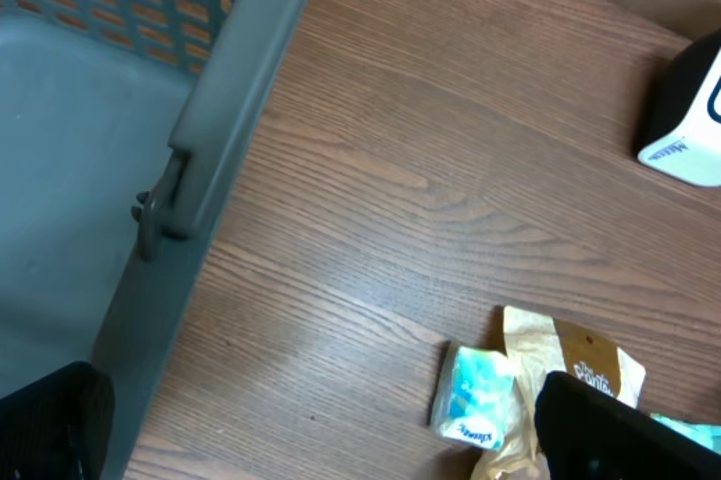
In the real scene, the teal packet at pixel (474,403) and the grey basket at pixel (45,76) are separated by 42 centimeters, point to point.
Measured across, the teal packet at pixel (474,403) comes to 6 centimeters.
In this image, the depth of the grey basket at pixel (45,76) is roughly 35 centimeters.
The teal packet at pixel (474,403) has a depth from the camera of 35 centimeters.
